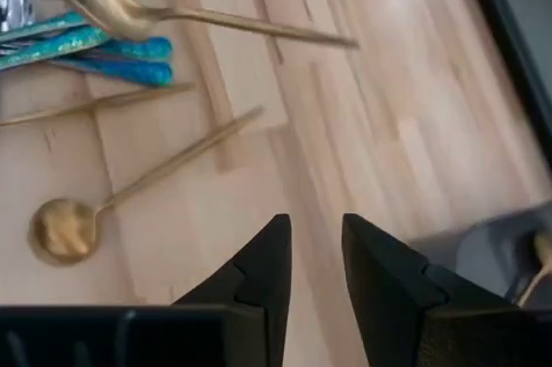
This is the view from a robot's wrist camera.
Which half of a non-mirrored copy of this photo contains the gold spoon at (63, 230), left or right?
left
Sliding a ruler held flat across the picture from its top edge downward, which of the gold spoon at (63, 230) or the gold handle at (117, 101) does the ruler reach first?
the gold handle
